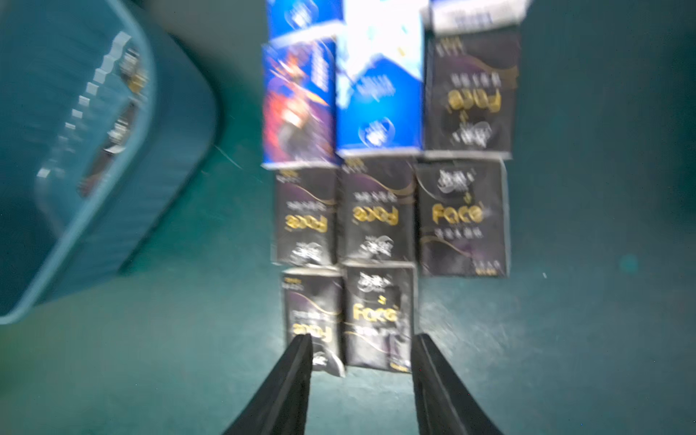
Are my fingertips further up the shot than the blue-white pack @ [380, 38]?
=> no
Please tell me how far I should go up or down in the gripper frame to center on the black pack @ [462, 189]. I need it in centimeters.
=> up: 3.8 centimetres
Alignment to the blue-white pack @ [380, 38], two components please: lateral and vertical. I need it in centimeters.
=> right: 1.8 centimetres and up: 11.1 centimetres
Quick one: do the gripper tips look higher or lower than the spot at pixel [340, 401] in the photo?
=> higher
